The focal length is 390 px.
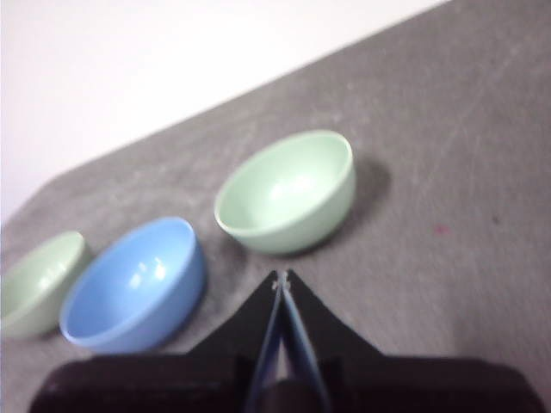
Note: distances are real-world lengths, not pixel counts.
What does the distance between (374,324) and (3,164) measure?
1.077m

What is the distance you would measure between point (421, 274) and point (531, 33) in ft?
1.187

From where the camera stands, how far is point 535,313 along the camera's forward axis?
0.714 feet

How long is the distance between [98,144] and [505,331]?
3.076ft

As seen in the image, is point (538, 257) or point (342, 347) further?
point (538, 257)

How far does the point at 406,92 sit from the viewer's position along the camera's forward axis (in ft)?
1.588

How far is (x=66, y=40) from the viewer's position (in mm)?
769

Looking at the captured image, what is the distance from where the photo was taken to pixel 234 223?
364 mm

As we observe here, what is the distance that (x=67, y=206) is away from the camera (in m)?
0.796

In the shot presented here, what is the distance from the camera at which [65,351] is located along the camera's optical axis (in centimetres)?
40.7

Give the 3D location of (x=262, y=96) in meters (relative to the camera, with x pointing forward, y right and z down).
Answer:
(0.751, -0.039, -0.210)

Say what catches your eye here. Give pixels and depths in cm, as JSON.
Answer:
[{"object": "blue bowl", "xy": [135, 282], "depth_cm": 40.2}]

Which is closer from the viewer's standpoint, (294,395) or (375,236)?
(294,395)

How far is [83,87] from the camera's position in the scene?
83.5 centimetres

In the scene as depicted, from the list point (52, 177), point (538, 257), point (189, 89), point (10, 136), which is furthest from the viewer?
point (52, 177)

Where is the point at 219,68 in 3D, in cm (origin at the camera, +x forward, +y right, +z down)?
(77.0, -12.3, -27.1)

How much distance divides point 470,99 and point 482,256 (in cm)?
21.5

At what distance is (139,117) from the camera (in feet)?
2.853
